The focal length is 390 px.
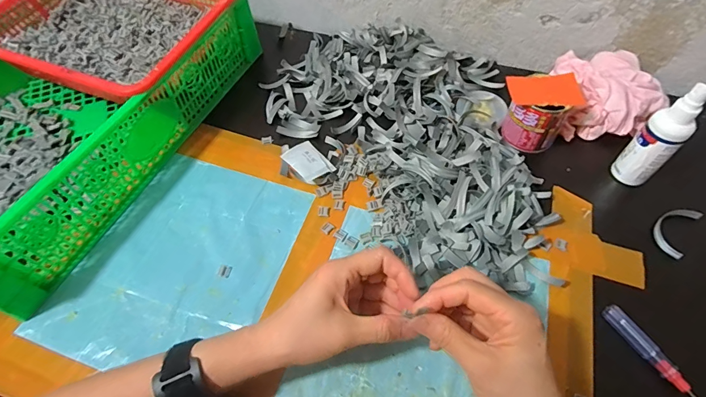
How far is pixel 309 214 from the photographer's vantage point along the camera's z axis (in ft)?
1.461

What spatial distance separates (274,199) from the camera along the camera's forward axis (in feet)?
1.509

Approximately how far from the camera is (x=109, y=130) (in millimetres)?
402

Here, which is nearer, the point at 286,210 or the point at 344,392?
the point at 344,392

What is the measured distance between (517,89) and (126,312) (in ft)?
1.585

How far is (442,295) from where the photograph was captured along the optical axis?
0.284 m

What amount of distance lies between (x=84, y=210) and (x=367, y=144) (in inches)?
12.88

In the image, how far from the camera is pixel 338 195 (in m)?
0.460

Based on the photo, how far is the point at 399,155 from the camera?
18.47 inches

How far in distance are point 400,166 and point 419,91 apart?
12.5 centimetres

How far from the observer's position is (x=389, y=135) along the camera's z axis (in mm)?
509

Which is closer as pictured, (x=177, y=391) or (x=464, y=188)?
(x=177, y=391)

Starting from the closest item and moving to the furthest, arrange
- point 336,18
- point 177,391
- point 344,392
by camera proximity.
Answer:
point 177,391, point 344,392, point 336,18

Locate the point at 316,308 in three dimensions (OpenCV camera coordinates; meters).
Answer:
(-0.027, 0.082, 0.291)

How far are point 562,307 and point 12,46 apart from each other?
0.732m

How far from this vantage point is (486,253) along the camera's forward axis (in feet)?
1.330

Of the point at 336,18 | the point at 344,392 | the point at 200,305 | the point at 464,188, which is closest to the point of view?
the point at 344,392

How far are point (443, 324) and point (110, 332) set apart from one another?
0.313 meters

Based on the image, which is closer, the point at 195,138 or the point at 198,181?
the point at 198,181

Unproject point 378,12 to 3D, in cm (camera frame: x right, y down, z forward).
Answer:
(3.9, -28.2, 59.1)

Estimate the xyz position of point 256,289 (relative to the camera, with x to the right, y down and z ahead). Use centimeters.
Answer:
(-9.8, 9.3, 39.6)

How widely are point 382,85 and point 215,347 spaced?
1.290 feet

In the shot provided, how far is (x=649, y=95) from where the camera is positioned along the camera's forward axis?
474mm
